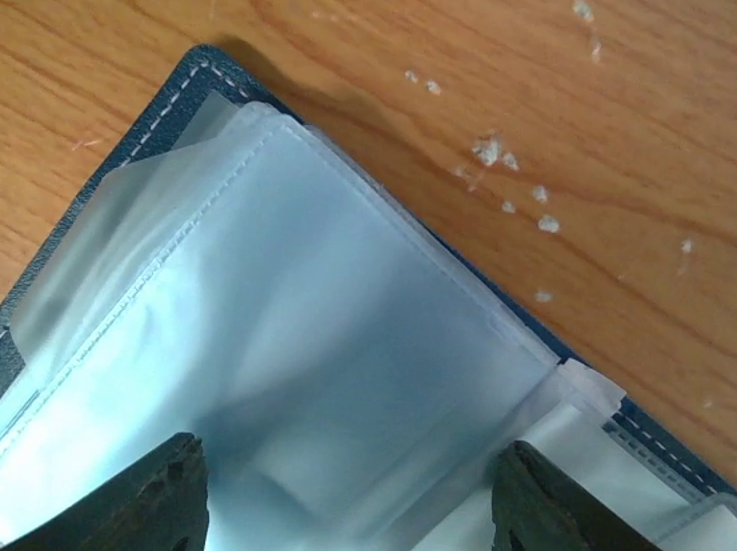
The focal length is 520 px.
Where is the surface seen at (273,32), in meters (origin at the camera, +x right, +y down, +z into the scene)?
(-0.017, -0.044, 0.093)

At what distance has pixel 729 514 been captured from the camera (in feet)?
0.32

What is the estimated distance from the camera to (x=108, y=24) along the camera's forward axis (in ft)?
0.31

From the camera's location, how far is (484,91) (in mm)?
92

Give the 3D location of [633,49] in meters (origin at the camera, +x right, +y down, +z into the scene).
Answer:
(0.045, -0.038, 0.090)

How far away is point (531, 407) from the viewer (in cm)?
9.8

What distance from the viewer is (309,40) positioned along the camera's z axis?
9.3cm

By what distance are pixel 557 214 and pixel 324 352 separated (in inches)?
1.93

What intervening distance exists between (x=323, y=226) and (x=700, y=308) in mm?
69

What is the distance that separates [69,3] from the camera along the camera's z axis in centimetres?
9.4

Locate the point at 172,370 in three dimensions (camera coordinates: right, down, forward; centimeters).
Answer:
(-3.8, 1.8, 9.9)

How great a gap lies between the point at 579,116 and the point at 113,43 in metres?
0.09

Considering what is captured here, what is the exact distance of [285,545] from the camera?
10.0 cm

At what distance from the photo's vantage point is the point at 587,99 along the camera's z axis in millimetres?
91

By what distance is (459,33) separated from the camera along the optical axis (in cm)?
9.1

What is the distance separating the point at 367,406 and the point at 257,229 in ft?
0.13

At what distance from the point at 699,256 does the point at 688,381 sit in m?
0.02

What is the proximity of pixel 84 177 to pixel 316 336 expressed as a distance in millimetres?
54
